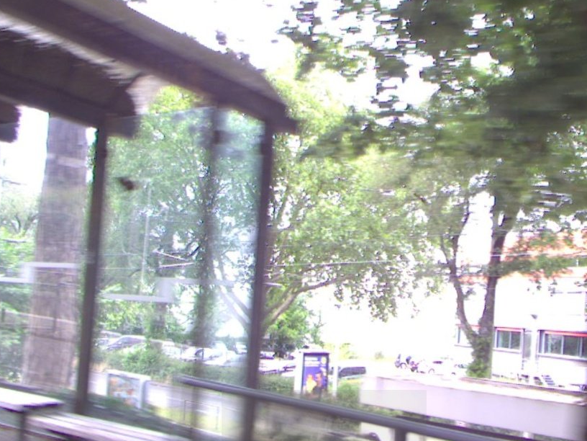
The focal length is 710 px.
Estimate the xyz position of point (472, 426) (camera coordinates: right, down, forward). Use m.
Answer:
(2.34, 2.57, 8.86)

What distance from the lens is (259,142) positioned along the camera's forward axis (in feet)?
13.7

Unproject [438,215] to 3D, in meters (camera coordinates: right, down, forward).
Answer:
(5.65, -0.20, 27.30)

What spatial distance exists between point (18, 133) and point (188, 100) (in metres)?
3.03

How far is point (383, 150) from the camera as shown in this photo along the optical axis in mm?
8871

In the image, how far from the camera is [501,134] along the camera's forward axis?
273cm

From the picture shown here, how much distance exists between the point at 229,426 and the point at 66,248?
711 inches

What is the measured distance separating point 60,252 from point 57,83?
20.9 ft

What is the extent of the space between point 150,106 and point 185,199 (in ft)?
114

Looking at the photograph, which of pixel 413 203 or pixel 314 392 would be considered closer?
pixel 314 392

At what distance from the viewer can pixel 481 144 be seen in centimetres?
275

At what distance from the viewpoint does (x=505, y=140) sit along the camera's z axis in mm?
2461

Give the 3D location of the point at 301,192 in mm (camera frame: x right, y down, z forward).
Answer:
(496, -1319, 37447)

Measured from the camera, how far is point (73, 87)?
4823 mm

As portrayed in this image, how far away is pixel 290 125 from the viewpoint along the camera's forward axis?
14.0 feet

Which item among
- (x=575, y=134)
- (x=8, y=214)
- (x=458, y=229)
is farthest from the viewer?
(x=8, y=214)

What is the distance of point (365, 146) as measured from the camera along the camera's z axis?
8.92m

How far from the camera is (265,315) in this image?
4.05 metres

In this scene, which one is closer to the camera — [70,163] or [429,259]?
[70,163]

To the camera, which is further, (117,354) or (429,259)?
(117,354)

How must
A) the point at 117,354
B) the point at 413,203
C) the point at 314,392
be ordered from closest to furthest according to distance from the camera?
the point at 314,392 < the point at 413,203 < the point at 117,354

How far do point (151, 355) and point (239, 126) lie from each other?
43106mm

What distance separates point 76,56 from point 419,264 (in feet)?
117
